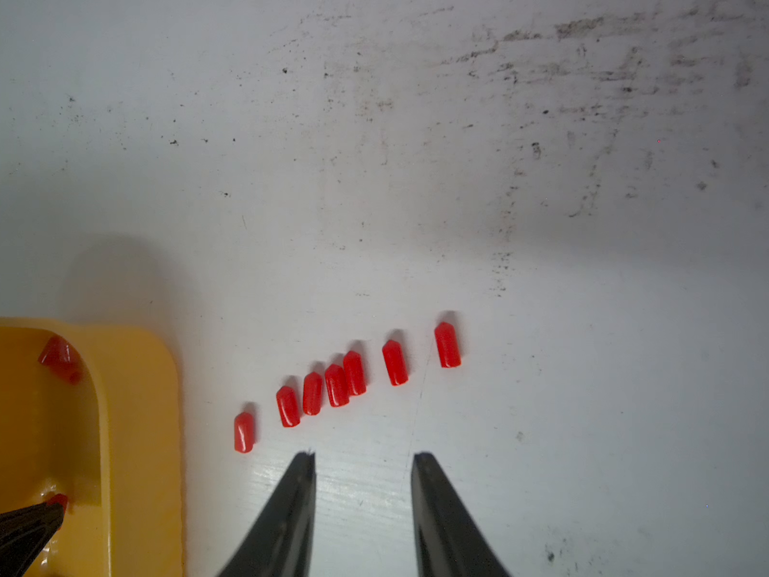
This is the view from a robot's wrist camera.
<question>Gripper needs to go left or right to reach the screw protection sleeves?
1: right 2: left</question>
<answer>1</answer>
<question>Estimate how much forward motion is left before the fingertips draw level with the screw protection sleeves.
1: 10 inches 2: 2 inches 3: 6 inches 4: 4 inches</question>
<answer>4</answer>
